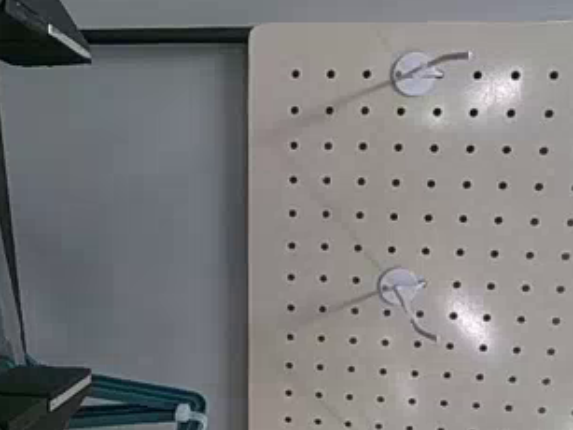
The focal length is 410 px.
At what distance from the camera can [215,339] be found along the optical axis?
415 millimetres

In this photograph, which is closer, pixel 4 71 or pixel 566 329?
pixel 566 329

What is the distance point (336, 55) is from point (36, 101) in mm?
288

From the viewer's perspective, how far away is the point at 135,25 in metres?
0.364

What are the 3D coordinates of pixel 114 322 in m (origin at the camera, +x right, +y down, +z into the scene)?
(-0.181, 0.114, 0.423)

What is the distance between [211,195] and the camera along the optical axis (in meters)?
0.389

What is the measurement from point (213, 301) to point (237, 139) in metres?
0.163

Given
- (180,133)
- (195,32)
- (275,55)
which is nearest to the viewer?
(275,55)

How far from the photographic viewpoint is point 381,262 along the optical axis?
13.89 inches

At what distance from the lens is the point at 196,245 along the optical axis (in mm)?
399

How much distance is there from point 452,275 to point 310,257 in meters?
0.124

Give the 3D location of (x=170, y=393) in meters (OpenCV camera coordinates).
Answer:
(-0.066, 0.103, 0.229)

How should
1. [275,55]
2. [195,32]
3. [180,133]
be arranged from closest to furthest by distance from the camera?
[275,55], [195,32], [180,133]

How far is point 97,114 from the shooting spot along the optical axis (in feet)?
1.267

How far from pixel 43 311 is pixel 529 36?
0.522 metres

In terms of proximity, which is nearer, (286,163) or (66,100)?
(286,163)

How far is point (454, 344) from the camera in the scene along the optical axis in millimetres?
359

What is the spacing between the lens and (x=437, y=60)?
1.048 feet

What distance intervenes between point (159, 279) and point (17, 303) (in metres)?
0.164

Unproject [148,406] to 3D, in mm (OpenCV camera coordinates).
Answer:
(-80, 111, 232)

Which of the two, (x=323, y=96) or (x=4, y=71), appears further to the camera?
(x=4, y=71)

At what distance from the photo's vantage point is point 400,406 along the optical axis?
0.374m

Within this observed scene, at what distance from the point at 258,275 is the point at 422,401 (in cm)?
19.3
